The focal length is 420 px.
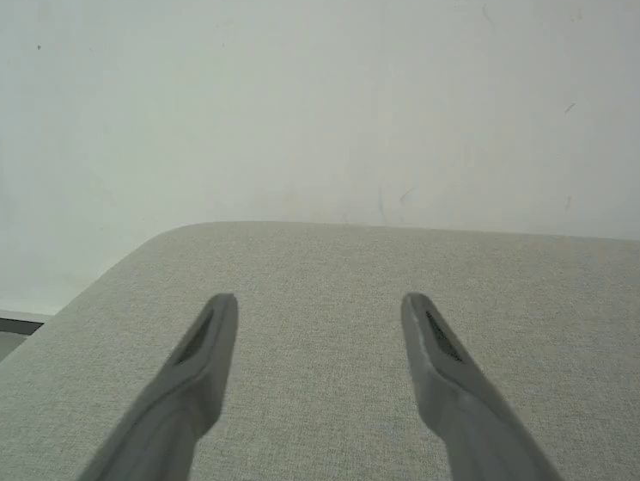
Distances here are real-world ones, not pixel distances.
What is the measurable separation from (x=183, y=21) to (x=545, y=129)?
0.510m

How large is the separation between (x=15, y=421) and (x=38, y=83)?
59.5cm

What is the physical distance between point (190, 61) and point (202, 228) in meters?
0.253

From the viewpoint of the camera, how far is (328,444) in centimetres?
23.1

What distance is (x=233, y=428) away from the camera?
0.246 m

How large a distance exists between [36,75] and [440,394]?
807mm

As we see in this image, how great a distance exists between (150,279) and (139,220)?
0.386 metres

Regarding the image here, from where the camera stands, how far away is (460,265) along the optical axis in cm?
39.2

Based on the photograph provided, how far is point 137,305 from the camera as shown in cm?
37.5

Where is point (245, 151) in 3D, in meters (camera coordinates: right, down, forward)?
(-0.115, -0.136, 0.658)

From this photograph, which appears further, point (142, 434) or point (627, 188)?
point (627, 188)

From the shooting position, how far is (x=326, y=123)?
613 millimetres

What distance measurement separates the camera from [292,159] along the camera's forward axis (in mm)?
649

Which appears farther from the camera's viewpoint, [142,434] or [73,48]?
[73,48]

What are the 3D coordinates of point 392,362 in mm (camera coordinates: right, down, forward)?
(47, 80, 276)

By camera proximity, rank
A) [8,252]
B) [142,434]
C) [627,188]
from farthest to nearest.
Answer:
[8,252] > [627,188] > [142,434]

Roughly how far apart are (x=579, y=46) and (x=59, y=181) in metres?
0.823

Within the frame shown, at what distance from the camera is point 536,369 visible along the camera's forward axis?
26.1cm

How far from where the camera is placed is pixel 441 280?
36.4 centimetres

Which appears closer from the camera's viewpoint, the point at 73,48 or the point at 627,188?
the point at 627,188

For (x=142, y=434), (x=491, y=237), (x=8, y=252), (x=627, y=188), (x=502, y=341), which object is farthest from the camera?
(x=8, y=252)

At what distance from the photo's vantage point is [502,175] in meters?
0.593

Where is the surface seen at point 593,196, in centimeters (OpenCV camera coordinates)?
(38.1, -6.1, 57.8)
